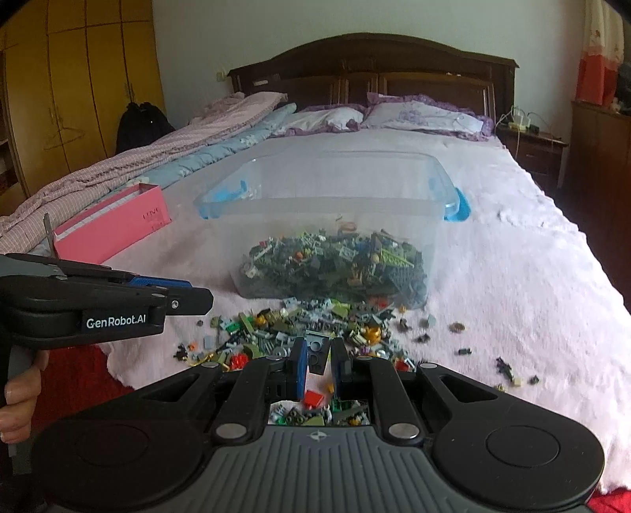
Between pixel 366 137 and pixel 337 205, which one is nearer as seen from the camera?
pixel 337 205

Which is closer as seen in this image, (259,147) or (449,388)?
(449,388)

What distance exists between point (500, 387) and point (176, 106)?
3151 mm

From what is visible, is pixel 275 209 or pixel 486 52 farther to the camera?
pixel 486 52

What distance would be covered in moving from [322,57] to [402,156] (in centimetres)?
187.7

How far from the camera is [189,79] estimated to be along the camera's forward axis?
2080mm

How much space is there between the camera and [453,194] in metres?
0.253

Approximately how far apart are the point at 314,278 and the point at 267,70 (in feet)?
7.294

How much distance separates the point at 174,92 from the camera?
7.233 ft

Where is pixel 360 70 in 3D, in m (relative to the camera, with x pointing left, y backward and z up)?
(-0.283, -1.637, 1.395)

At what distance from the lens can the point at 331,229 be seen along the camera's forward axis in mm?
286

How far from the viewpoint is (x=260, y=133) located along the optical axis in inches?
58.77

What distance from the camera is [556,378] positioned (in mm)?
213

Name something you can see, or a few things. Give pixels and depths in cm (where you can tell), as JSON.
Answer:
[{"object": "pink box", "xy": [114, 225], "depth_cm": 50.7}, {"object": "dark grey plate", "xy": [319, 347]}]

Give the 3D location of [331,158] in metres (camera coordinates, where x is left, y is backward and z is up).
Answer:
(-0.018, -0.406, 0.172)

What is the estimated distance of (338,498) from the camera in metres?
0.038

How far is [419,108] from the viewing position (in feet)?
4.855

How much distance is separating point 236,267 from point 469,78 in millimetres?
1920
